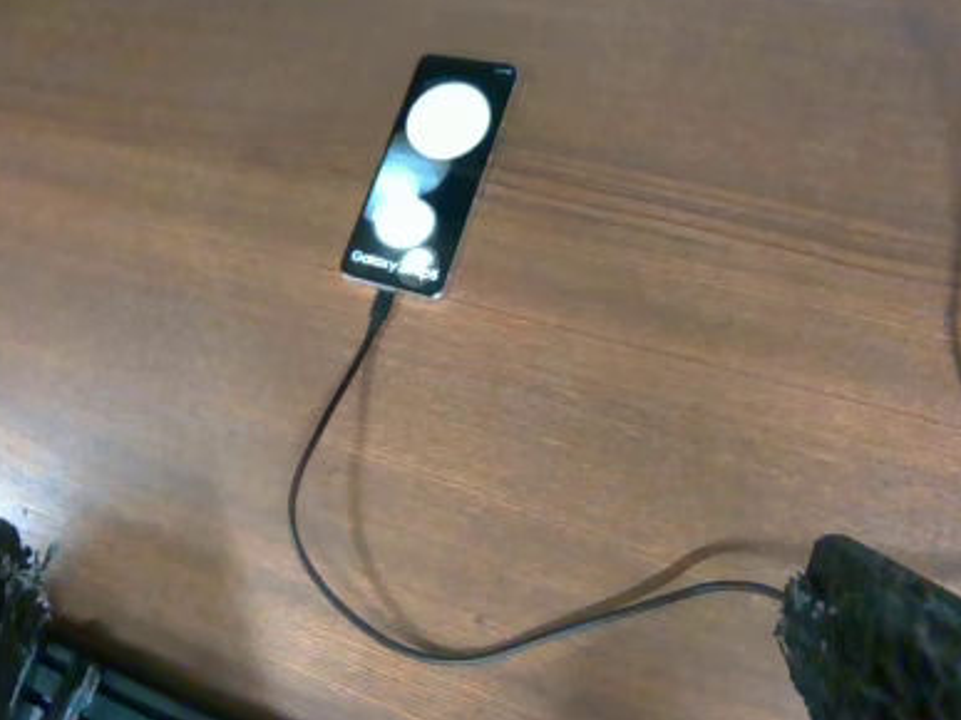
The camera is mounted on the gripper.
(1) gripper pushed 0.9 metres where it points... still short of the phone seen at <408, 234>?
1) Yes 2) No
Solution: 2
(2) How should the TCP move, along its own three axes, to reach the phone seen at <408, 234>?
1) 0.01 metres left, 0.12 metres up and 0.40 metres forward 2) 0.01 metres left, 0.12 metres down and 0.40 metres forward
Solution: 2
